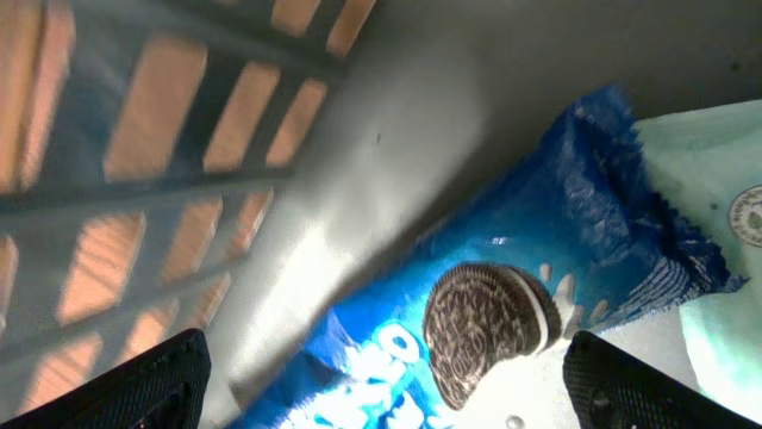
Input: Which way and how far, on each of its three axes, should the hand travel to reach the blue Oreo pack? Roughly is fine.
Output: 5cm to the right, then 2cm up, then 2cm forward.
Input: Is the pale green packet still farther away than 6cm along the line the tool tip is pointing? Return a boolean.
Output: False
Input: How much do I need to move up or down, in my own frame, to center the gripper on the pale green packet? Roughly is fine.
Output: 5cm up.
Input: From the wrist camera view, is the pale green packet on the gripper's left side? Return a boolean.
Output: False
